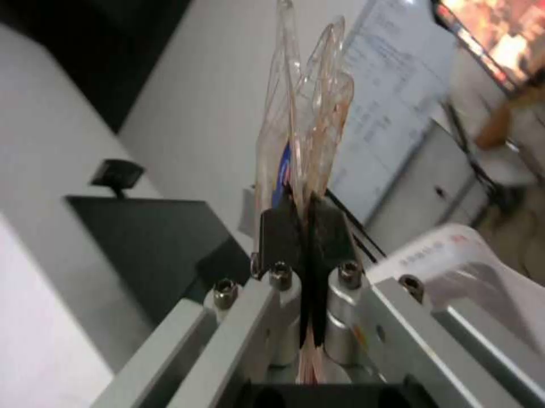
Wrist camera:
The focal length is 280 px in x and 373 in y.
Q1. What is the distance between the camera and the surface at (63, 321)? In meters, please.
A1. Depth: 0.845 meters.

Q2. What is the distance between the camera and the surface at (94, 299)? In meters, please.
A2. Depth: 0.950 meters.

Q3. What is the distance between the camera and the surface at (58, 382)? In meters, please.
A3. Depth: 0.842 meters.

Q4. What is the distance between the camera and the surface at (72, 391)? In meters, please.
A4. Depth: 0.837 meters.

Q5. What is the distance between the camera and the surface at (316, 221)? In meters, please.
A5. Depth: 0.114 meters.

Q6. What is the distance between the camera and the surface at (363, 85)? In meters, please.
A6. Depth: 2.557 meters.

